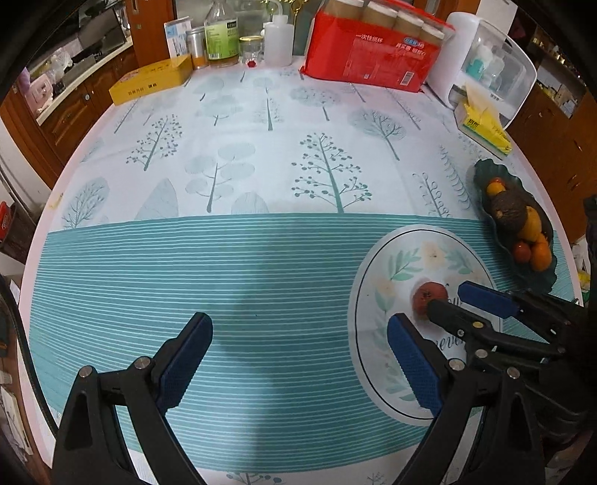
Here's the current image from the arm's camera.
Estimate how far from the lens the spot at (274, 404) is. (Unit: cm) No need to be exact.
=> 14 centimeters
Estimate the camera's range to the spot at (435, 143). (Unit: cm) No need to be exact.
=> 29 centimeters
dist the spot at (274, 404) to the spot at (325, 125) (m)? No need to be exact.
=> 0.32 meters
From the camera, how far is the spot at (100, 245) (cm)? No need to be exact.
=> 18 centimeters
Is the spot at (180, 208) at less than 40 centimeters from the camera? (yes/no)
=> Yes
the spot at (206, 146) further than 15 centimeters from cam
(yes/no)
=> Yes
